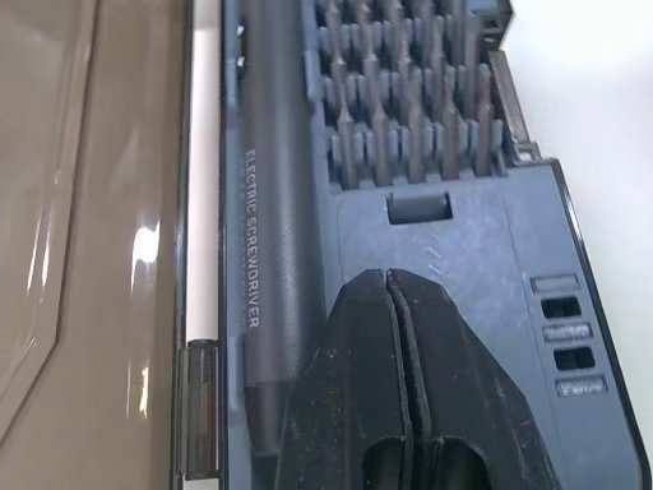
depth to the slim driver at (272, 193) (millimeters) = 110
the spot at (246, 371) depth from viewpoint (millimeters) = 97
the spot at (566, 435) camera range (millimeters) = 94
